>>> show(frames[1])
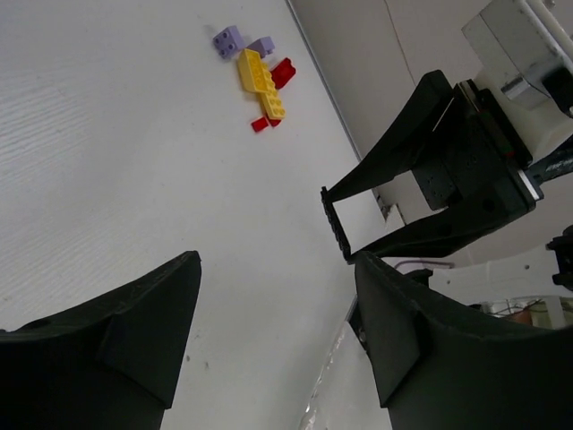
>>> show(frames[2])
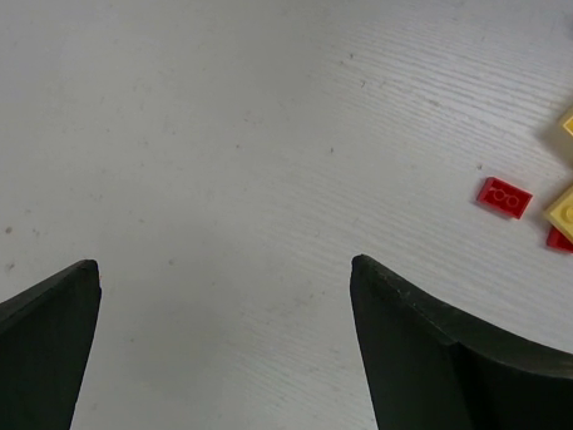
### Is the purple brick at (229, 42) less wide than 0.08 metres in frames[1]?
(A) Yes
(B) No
(A)

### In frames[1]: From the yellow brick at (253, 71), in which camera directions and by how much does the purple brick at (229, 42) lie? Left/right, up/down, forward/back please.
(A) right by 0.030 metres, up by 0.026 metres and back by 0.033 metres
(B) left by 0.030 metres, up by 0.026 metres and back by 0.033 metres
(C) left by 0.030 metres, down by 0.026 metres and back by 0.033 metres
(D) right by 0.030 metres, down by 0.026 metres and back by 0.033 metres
(B)

